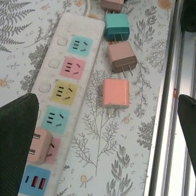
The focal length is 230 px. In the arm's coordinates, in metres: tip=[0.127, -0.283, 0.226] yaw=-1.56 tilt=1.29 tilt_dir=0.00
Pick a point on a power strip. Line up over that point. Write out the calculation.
Power strip: pixel (50, 75)
Going straight down, the gripper lands at: (100, 140)
Error right in the picture ~ -0.080 m
Error up in the picture ~ 0.092 m
Picture right, in the arm's axes = (cos(yaw), sin(yaw)) = (cos(-1.56), sin(-1.56)) = (0.011, -1.000)
Picture up, in the arm's axes = (-sin(yaw), cos(yaw)) = (1.000, 0.011)
Move = error right * picture right + error up * picture up = -0.080 * (0.011, -1.000) + 0.092 * (1.000, 0.011) = (0.091, 0.081) m
Goal = tip + move = (0.127, -0.283) + (0.091, 0.081) = (0.218, -0.202) m
Length of the move = sqrt(0.091**2 + 0.081**2) = 0.122 m
Already lined up (within 0.02 m)? 0.122 >= 0.02, so no
